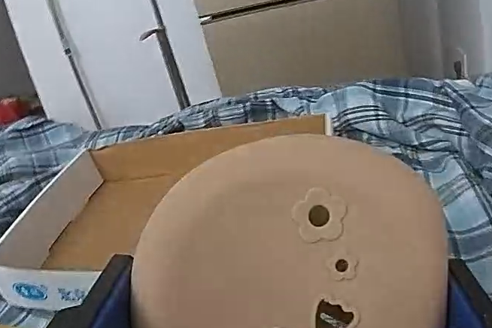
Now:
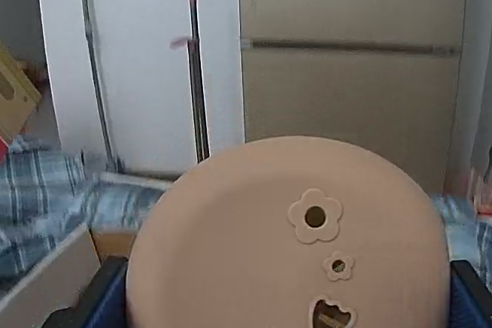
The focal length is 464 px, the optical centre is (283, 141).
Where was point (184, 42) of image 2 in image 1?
[152, 33]
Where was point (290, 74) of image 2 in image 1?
[248, 36]
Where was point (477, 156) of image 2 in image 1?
[446, 76]
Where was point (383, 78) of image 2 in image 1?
[331, 20]
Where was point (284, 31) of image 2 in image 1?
out of view
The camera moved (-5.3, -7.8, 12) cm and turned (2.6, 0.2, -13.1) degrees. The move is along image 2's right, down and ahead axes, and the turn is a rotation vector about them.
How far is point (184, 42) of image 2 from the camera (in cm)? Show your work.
In image 1: (152, 33)
Lens distortion: too large to triangulate
Depth ≈ 123.3 cm
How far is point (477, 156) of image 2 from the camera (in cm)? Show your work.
In image 1: (446, 76)
Lens distortion: too large to triangulate
Depth ≈ 158.9 cm
